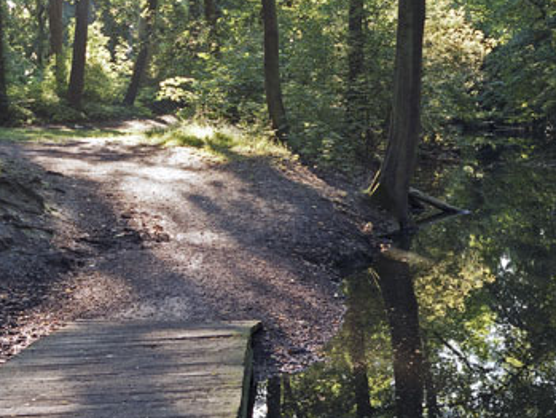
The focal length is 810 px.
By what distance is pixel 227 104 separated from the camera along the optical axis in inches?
869

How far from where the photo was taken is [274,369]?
766 cm

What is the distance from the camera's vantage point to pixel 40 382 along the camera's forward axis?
6.32 m

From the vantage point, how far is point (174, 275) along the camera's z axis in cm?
1031

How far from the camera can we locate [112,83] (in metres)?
41.0

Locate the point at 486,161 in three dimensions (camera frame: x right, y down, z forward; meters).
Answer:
(9.16, -2.10, 35.14)

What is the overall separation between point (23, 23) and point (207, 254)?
4344 centimetres

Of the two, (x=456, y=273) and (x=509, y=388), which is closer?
(x=509, y=388)

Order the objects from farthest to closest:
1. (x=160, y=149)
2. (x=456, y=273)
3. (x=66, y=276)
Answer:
(x=160, y=149) → (x=456, y=273) → (x=66, y=276)

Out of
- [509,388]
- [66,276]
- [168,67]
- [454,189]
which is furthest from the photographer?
[168,67]

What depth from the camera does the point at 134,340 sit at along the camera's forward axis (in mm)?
7469

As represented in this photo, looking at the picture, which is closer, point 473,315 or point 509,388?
point 509,388

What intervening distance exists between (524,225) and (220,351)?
37.5 feet

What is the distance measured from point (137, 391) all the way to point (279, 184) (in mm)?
10144

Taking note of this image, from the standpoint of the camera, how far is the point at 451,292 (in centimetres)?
1088

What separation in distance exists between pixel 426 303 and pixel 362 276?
188 centimetres

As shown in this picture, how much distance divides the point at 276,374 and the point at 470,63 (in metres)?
17.9

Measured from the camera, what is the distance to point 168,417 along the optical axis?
5508 mm

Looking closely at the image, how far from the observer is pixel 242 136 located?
1940cm

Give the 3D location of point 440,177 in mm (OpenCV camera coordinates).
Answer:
(5496, -1063, 27329)

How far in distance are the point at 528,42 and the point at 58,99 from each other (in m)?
18.6

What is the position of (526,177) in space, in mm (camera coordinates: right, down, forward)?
(8664, -1103, 27630)
